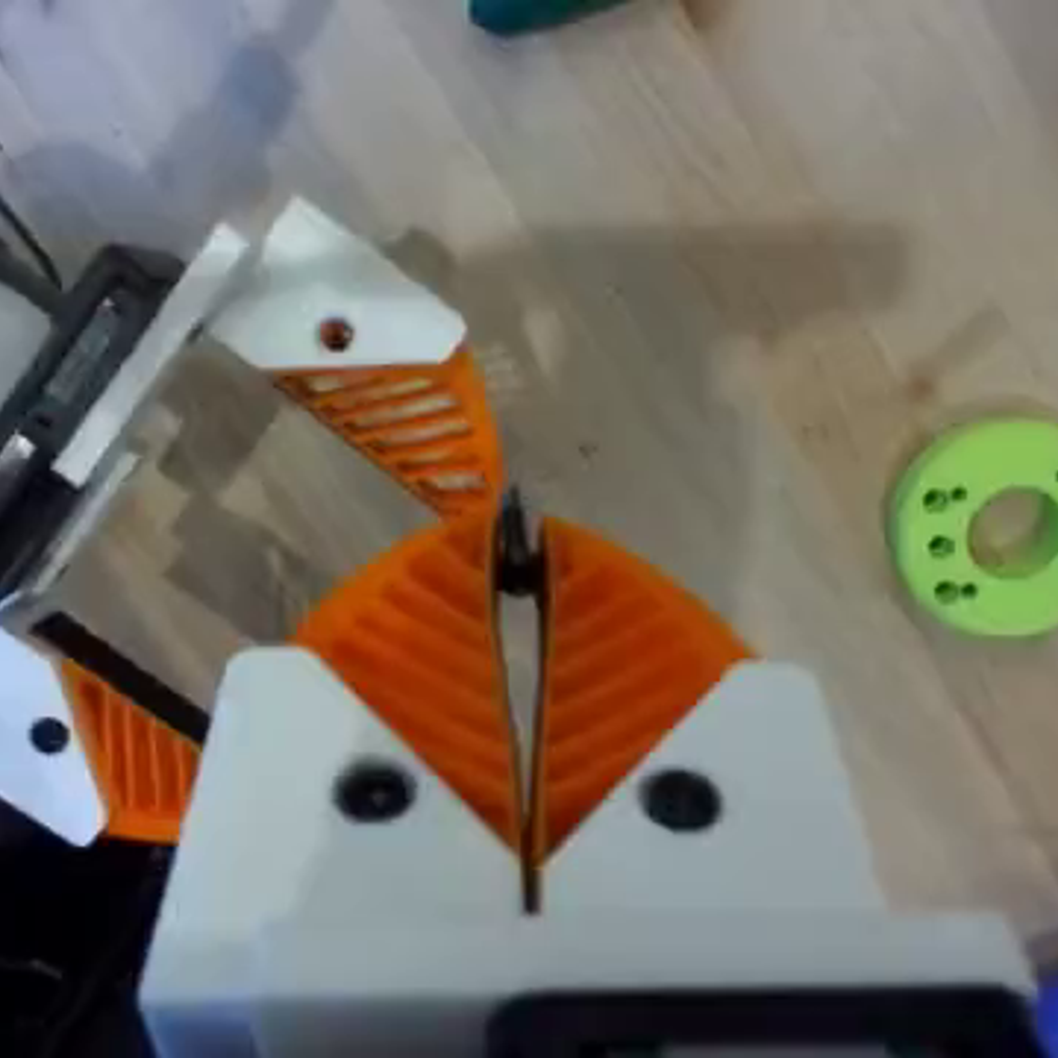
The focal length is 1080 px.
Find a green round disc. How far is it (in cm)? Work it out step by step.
Location: (1018, 589)
Edge pixels: (1010, 421), (1010, 636)
Size in the image = 636 - 421 = 215 px
Actual size ≈ 8.7 cm
Distance = focal length · actual size / size in the image = 1080 · 8.7 / 215 = 43.7 cm
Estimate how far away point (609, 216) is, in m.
0.42
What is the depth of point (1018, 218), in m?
0.41
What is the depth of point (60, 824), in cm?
28.9
